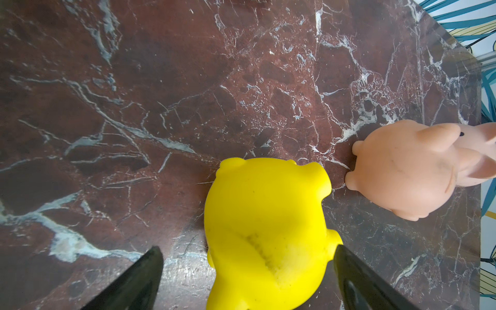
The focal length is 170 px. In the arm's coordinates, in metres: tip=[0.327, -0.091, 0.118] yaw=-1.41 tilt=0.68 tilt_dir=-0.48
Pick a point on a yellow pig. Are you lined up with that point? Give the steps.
Yellow pig: pixel (265, 228)
Going straight down, the gripper lands at: (228, 233)
Gap right in the image ≈ 0.021 m
Gap up in the image ≈ 0.006 m
Image right, in the arm's axes = (cos(yaw), sin(yaw)) = (cos(-1.41), sin(-1.41)) = (0.160, -0.987)
Image up, in the arm's axes = (-sin(yaw), cos(yaw)) = (0.987, 0.160)
Move = gap right × image right + gap up × image up = 0.021 × (0.160, -0.987) + 0.006 × (0.987, 0.160) = (0.009, -0.020) m
New position = tip + move = (0.327, -0.091) + (0.009, -0.020) = (0.336, -0.111) m
Distance to move = √(0.009² + (-0.020)²) = 0.022 m
Lined up (within 0.02 m)? 0.022 ≥ 0.02, so no
